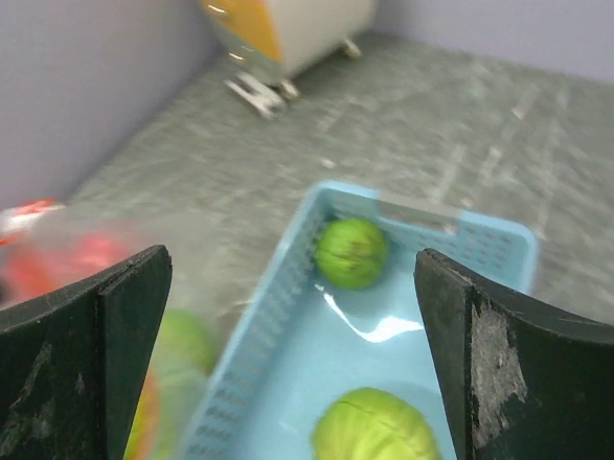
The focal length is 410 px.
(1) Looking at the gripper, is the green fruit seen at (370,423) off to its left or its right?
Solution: right
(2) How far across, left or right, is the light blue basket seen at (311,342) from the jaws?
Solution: right: 0.006 metres
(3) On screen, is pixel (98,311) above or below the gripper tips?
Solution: below
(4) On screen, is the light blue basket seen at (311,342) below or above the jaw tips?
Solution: below
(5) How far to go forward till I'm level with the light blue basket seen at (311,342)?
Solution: 0.075 metres
